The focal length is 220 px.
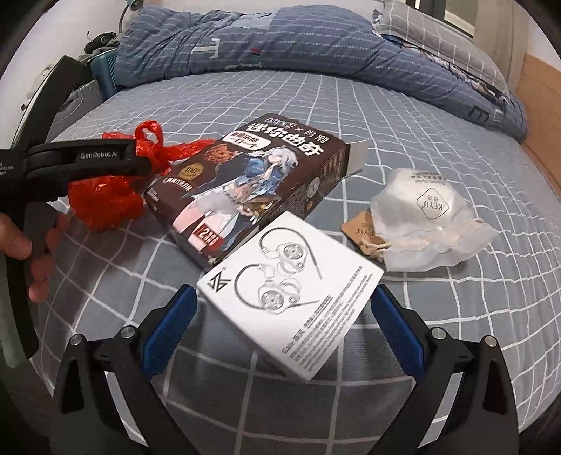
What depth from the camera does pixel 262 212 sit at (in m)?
0.12

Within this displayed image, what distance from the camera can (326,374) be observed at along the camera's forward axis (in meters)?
0.10

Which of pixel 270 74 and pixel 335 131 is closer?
pixel 335 131

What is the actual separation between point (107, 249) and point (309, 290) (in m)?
0.18

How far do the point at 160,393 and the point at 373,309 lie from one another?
13.7cm

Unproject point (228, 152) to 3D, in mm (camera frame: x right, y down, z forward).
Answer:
(-45, -60, 157)

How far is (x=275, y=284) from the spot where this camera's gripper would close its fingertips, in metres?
0.03

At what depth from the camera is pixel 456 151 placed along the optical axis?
314 millimetres

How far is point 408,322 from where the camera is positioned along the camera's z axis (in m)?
0.08

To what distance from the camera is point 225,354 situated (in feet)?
0.35

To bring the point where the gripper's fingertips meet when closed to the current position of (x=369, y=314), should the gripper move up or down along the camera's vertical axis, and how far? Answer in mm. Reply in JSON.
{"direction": "down", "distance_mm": 20}

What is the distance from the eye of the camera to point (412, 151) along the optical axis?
0.28 metres

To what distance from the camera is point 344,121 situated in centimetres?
32.6

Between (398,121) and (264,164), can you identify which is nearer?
(264,164)

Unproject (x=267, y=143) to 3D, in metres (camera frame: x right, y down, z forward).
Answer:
(-0.015, -0.069, 0.164)

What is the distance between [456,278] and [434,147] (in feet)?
0.94

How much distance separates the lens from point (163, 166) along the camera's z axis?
203mm

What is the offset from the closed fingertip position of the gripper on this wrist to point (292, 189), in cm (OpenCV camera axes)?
(0.3, -6.1, 0.7)

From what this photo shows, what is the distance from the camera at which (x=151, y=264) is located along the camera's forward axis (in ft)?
0.48

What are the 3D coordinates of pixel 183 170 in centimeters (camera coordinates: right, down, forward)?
(-7.7, -4.3, 14.5)

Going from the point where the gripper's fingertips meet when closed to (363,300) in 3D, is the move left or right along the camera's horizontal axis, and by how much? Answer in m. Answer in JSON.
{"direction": "right", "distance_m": 0.036}

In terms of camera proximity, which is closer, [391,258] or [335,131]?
[391,258]

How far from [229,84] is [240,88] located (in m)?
0.08

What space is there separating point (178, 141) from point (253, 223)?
0.23 m

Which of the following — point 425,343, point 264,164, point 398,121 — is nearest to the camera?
point 425,343

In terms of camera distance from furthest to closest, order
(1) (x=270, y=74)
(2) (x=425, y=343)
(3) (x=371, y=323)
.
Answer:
(1) (x=270, y=74) → (3) (x=371, y=323) → (2) (x=425, y=343)

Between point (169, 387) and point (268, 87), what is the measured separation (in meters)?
0.60
